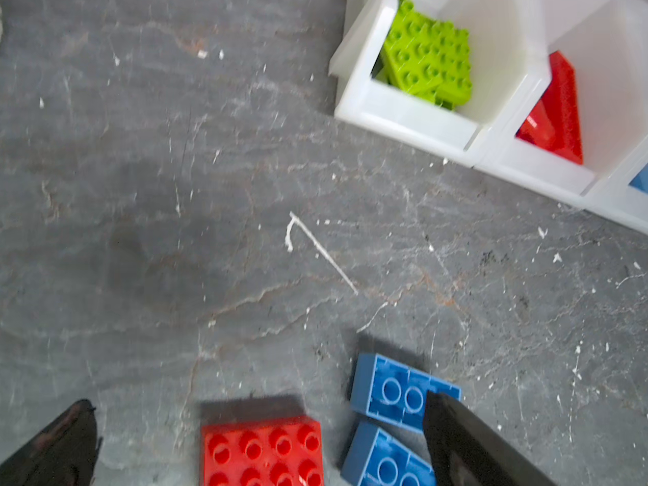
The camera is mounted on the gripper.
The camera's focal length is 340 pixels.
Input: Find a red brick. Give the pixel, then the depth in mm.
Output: <262, 462>, 177 millimeters
